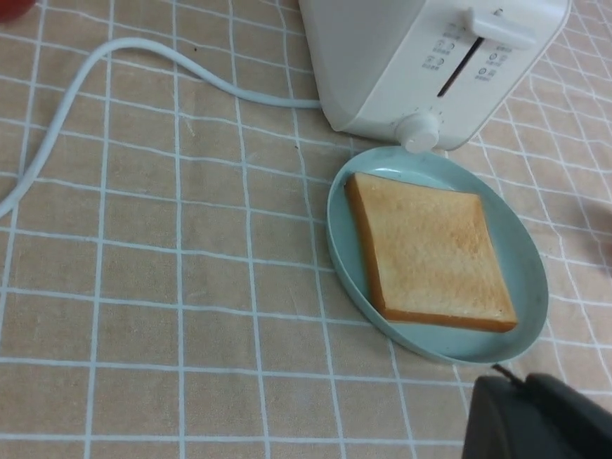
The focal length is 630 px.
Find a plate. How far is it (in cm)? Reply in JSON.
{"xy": [450, 345], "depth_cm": 43.3}
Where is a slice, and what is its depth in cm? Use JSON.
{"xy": [437, 285], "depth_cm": 43.0}
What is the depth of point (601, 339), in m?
0.497
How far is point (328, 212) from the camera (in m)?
0.442
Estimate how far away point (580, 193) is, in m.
0.588
